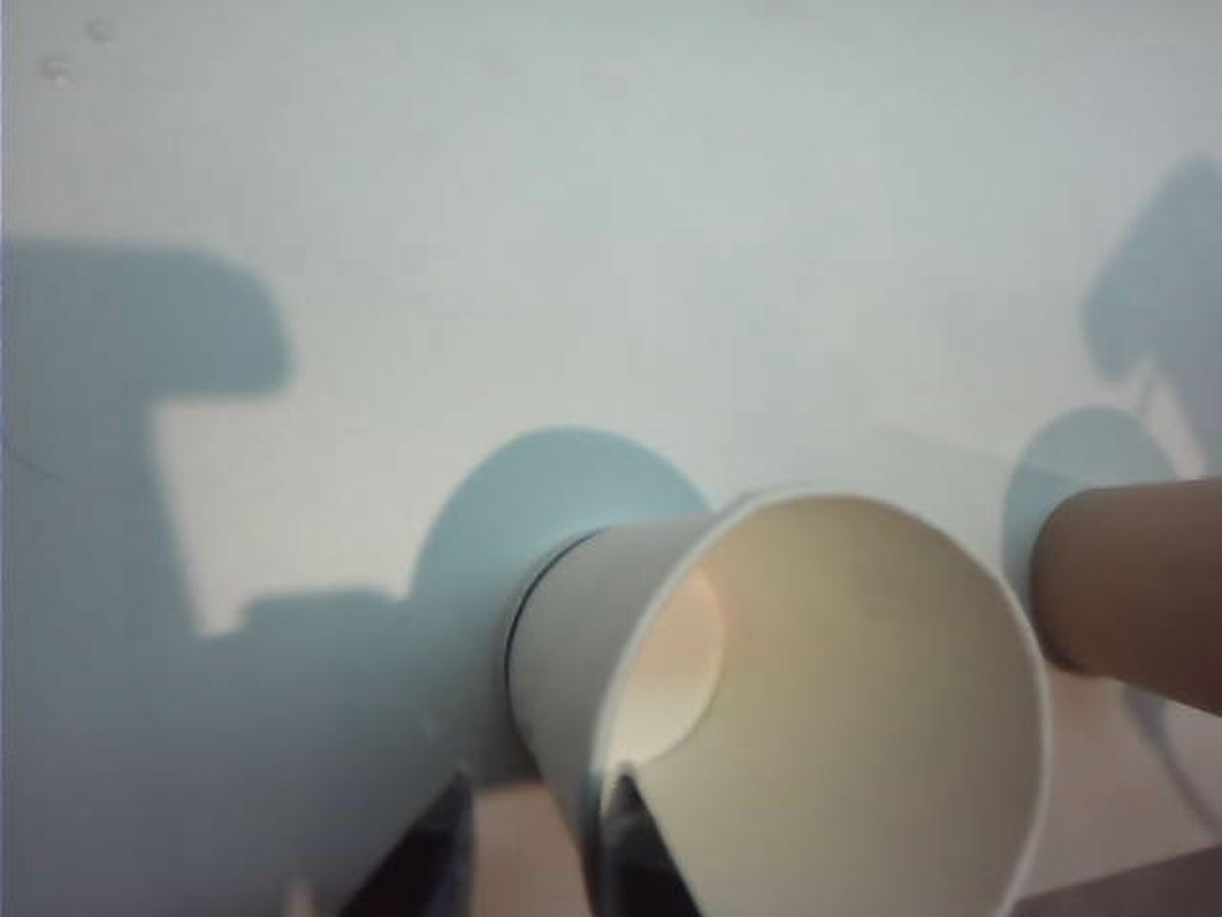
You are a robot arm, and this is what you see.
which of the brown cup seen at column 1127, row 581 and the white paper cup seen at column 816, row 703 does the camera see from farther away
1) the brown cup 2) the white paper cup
1)
